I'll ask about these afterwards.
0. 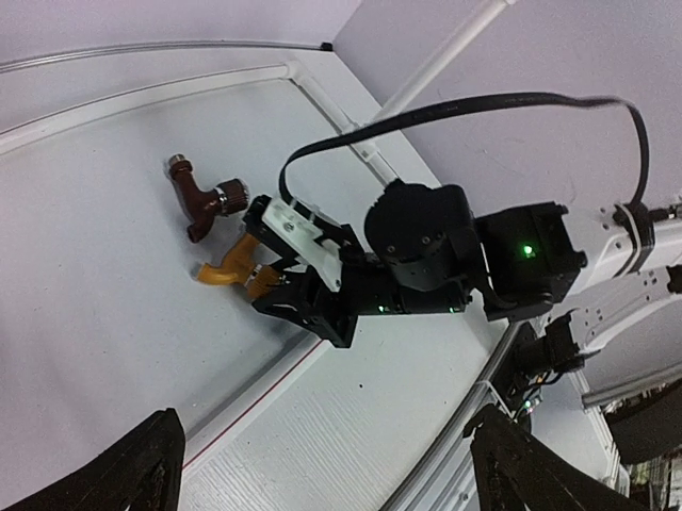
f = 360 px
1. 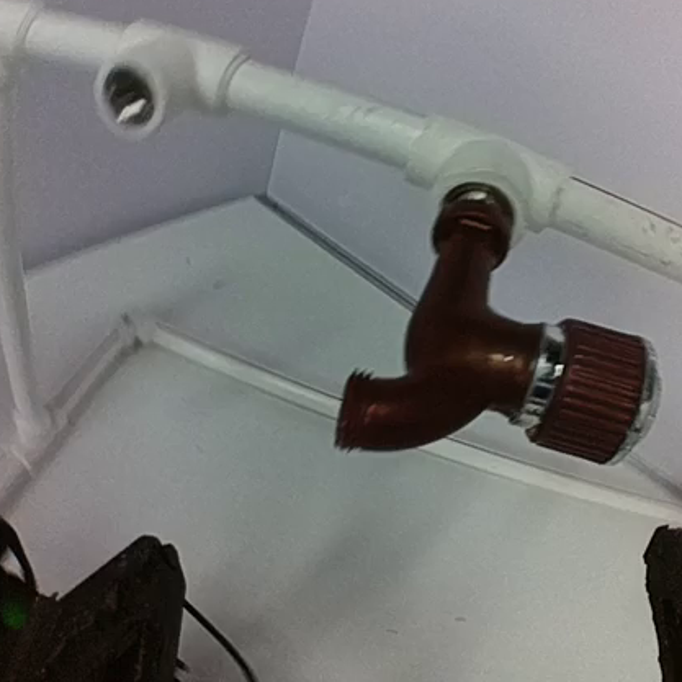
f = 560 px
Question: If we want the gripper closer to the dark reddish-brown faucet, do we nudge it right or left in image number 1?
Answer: right

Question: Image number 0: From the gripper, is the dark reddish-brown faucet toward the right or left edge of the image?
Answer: left

